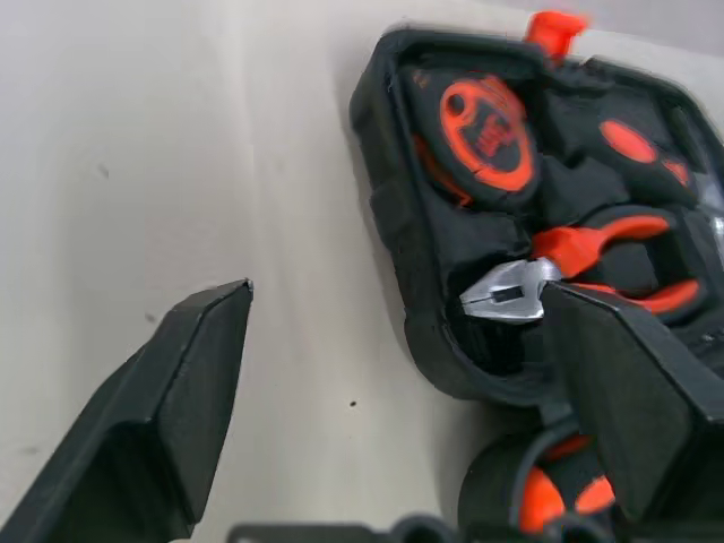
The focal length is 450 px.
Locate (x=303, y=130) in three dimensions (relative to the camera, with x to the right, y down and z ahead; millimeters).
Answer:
(-23, -56, 176)

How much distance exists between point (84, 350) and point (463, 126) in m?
0.15

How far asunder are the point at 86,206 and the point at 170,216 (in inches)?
0.90

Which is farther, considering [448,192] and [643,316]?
[448,192]

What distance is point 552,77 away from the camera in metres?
0.20

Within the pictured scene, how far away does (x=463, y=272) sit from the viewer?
155 millimetres

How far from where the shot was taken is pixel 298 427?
0.14m

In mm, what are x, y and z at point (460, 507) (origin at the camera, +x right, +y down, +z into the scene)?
(33, 79, 149)

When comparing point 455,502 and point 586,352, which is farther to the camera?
point 455,502

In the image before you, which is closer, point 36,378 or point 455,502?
point 36,378

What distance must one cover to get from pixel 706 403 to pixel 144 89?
6.75 inches

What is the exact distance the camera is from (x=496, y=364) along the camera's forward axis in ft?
0.49

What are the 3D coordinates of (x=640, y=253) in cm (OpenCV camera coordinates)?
(11.7, -0.8, 18.8)

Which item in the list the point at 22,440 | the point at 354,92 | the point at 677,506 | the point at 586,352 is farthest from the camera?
the point at 354,92

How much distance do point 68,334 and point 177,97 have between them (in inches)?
3.44

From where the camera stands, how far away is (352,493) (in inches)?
5.42

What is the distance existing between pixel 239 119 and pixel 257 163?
0.062 feet

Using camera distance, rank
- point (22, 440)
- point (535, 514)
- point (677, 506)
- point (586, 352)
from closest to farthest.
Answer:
point (677, 506) < point (586, 352) < point (22, 440) < point (535, 514)

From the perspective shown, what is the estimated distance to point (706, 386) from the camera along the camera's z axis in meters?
0.06

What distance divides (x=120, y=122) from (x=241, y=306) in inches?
3.58

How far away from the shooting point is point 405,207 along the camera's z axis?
0.517 feet

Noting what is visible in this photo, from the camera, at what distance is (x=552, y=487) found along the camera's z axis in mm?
139

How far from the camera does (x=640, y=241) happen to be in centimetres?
19.0
